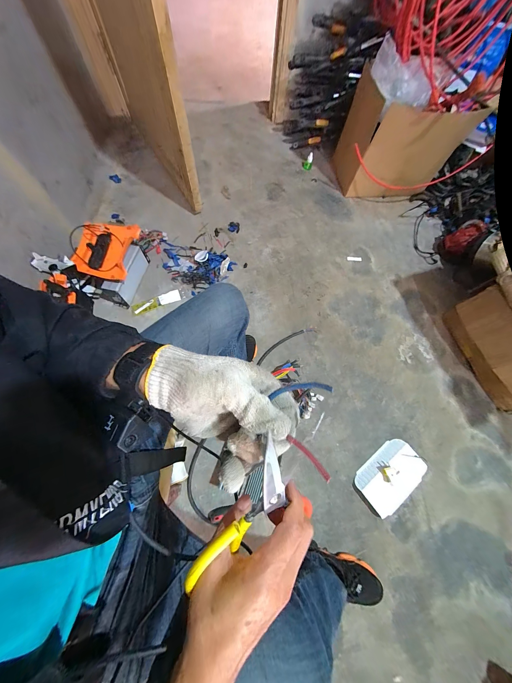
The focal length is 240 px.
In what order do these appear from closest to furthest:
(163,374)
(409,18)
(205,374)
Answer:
(205,374), (163,374), (409,18)

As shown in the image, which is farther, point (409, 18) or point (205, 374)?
point (409, 18)

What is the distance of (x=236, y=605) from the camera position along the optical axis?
0.18 metres

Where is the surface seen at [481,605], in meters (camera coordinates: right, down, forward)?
(0.670, 0.783, 0.699)

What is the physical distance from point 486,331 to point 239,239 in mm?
1043

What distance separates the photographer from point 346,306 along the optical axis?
1043 millimetres

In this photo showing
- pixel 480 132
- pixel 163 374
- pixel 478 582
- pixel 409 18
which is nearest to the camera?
pixel 163 374

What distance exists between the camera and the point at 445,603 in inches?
27.94

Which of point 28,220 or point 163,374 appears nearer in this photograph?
point 163,374

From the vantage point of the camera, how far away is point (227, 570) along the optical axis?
0.667 feet

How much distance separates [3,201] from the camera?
2.283 feet

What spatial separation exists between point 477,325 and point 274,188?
3.661 feet

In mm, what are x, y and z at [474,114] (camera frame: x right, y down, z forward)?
(891, -922, 960)

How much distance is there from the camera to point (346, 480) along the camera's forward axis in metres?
0.82

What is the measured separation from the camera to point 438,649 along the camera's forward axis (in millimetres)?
671

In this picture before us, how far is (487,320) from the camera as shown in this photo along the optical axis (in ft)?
2.69

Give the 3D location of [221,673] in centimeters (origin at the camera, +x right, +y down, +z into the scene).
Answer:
(-2.6, 25.2, 17.9)

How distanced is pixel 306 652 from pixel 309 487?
1.574 feet

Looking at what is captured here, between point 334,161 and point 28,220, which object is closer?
point 28,220

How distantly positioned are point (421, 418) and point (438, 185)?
1.26 meters

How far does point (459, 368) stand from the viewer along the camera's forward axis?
930 millimetres

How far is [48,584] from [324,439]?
0.80m

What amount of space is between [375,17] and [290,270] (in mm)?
1119
